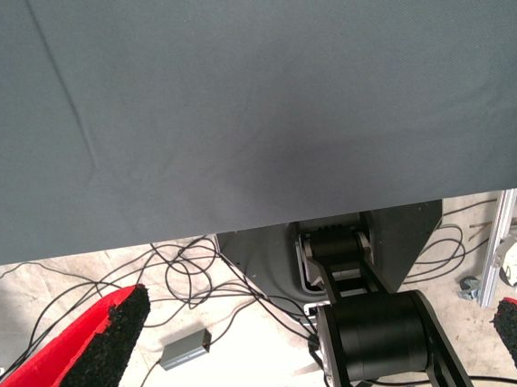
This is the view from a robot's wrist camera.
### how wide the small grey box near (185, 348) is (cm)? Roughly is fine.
Around 9 cm, I'd say.

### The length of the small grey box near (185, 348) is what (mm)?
Maybe 225 mm.

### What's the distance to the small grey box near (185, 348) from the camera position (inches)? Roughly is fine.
Maybe 55 in.

